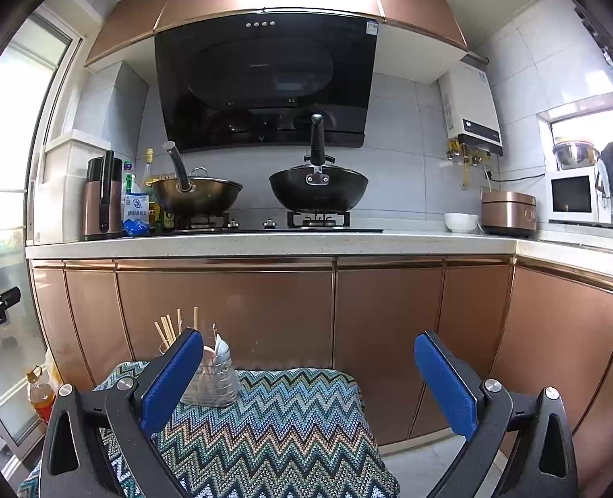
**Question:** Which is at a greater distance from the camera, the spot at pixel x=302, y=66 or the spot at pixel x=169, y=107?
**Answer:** the spot at pixel x=169, y=107

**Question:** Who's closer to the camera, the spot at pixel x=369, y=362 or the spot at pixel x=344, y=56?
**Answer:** the spot at pixel x=369, y=362

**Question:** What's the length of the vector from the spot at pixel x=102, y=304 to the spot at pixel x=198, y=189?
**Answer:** 45.4 cm

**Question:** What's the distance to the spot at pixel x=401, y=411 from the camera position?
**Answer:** 62.2 cm

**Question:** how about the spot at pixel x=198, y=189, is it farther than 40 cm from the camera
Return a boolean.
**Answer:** true

